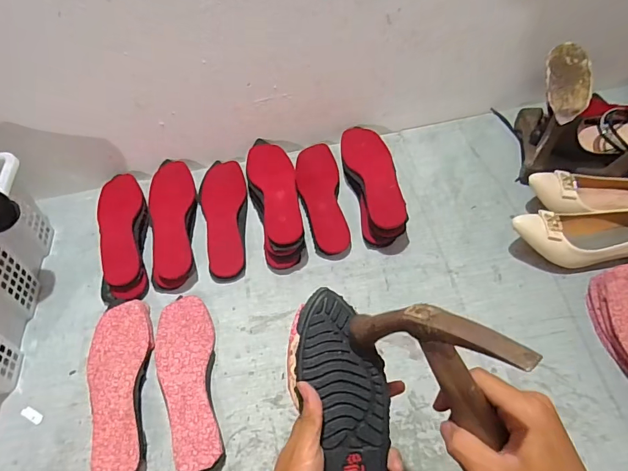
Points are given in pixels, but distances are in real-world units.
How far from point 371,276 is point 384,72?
346mm

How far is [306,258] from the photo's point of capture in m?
0.702

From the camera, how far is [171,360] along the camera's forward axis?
0.610 meters

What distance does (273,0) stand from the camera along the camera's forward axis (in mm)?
616

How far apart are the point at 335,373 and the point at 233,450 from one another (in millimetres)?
256

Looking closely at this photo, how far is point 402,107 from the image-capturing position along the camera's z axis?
79.0 cm

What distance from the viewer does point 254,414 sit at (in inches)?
22.67

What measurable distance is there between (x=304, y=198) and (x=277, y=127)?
0.476 ft

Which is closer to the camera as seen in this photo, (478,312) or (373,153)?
(478,312)

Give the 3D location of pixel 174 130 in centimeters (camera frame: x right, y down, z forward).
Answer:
(-24.2, -18.2, 74.0)

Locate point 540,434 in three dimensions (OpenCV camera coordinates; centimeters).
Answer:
(14.9, 13.1, 28.0)

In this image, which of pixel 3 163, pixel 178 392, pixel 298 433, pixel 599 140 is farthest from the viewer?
pixel 599 140

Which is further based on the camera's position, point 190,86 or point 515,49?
point 515,49

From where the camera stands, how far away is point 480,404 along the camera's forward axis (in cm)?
30.0

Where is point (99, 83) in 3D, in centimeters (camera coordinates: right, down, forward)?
(-33.1, -23.4, 65.7)

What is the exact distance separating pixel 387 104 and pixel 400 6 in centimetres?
17.1

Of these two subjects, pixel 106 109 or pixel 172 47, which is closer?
pixel 172 47

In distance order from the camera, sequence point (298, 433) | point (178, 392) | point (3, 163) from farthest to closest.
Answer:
point (3, 163) → point (178, 392) → point (298, 433)

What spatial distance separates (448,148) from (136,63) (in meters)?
0.554

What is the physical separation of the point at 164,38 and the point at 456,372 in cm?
58.7

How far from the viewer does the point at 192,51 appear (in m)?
0.636

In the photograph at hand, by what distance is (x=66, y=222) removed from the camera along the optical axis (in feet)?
2.525

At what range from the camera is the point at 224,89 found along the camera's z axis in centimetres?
69.6
